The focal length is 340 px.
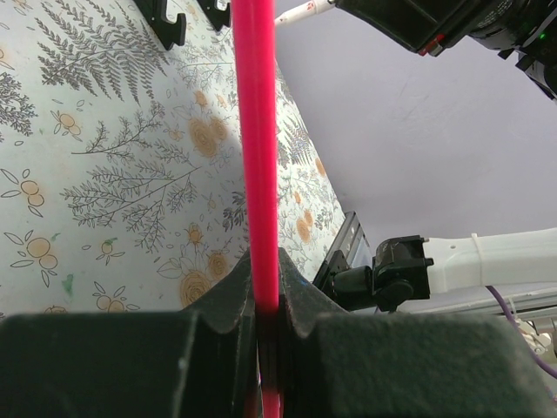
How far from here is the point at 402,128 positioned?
0.690 m

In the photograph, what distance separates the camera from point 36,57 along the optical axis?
233mm

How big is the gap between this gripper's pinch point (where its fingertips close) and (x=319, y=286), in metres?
0.362

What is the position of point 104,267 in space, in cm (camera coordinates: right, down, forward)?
(-11.1, 3.7, 22.6)

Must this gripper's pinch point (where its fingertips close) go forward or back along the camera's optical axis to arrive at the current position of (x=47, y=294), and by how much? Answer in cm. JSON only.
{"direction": "forward", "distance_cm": 4.1}

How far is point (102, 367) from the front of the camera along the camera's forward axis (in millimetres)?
30

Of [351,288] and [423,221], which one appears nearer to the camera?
[351,288]

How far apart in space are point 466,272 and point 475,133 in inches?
13.85

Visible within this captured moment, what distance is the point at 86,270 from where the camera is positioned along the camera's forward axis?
21.5cm

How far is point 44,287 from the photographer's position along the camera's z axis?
0.191 metres

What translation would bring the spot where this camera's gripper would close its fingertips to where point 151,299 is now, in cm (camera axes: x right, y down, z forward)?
(-8.6, 4.6, 10.0)

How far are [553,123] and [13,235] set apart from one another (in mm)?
791

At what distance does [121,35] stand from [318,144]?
50.6 cm

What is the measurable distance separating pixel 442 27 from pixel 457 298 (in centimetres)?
70.5

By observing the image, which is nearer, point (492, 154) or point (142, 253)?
point (142, 253)

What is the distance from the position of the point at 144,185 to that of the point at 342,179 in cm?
56.1

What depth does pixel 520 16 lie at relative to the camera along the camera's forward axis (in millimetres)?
273

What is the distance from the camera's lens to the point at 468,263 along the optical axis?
16.62 inches

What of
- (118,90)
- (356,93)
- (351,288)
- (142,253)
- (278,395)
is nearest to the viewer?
(278,395)

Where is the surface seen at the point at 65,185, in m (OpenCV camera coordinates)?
(-0.135, -0.018, 0.221)

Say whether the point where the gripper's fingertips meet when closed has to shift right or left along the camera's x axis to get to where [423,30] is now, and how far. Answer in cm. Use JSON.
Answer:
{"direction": "right", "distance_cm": 11.1}

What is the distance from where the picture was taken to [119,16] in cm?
31.9

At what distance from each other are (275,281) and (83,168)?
20.9 cm

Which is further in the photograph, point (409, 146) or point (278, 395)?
point (409, 146)

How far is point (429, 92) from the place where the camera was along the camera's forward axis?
0.651 m

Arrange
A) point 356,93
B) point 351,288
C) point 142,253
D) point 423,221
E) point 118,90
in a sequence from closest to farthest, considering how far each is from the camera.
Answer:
point 142,253, point 118,90, point 351,288, point 356,93, point 423,221

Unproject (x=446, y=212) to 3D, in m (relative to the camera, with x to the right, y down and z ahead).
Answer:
(0.374, 0.000, 0.725)
